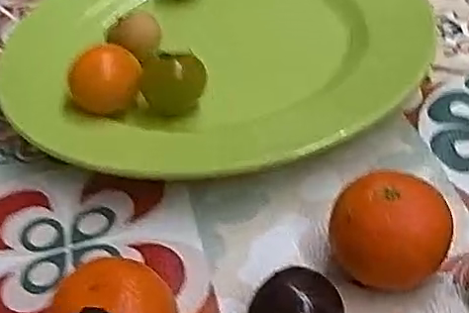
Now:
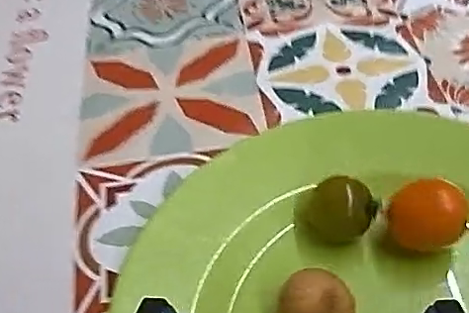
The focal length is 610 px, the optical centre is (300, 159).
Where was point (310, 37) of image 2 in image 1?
out of view
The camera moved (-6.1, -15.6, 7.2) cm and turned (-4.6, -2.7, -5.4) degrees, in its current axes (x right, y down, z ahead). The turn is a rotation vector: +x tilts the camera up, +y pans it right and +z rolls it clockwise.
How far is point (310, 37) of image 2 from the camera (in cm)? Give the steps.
In image 1: out of view, so can't triangulate
Estimated depth ≈ 36.5 cm
